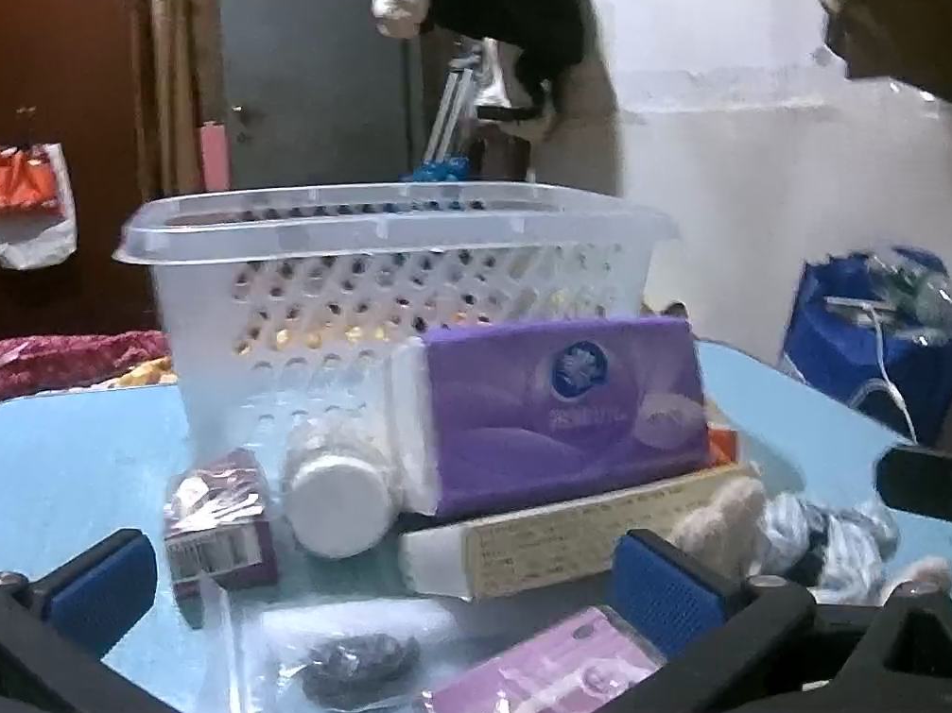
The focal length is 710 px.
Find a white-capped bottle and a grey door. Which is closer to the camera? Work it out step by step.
White-capped bottle: pixel (341, 489), depth ≈ 26.1 cm
Grey door: pixel (308, 36), depth ≈ 257.6 cm
Depths: 26.1 < 257.6
Closer: white-capped bottle
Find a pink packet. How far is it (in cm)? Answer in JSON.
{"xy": [554, 668], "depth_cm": 17.6}
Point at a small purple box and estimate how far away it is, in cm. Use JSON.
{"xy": [218, 527], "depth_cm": 25.2}
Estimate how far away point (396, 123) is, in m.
2.801
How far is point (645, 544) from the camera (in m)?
0.134
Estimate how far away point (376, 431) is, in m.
0.288
